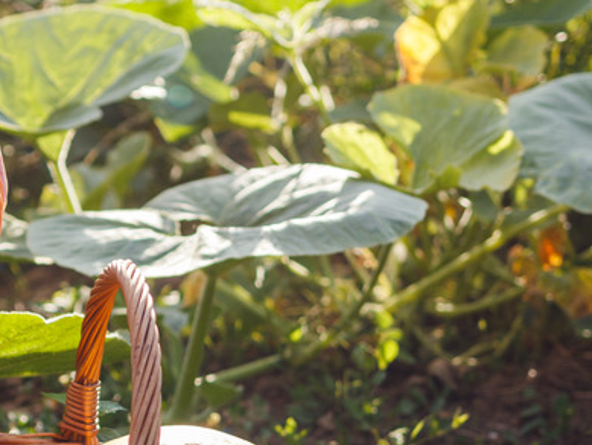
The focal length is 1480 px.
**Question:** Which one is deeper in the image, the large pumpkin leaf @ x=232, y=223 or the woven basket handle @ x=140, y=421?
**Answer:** the large pumpkin leaf

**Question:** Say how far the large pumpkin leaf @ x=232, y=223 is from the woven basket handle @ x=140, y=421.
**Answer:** 391 mm

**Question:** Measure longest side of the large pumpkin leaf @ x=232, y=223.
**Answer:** 309 mm

